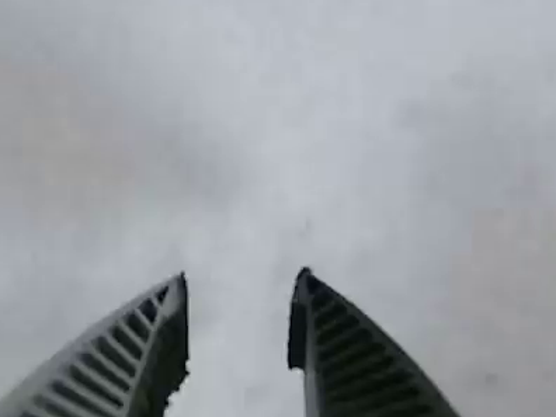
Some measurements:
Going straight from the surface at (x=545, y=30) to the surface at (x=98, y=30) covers 3.9in.
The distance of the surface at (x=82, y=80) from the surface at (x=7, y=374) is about 2.8in.
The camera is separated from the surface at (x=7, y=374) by 5.8in.
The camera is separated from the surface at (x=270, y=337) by 6.1in.
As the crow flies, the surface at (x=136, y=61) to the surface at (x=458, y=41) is 2.8in.
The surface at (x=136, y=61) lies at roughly 5.5in from the camera.
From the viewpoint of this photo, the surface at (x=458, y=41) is 5.8in away.
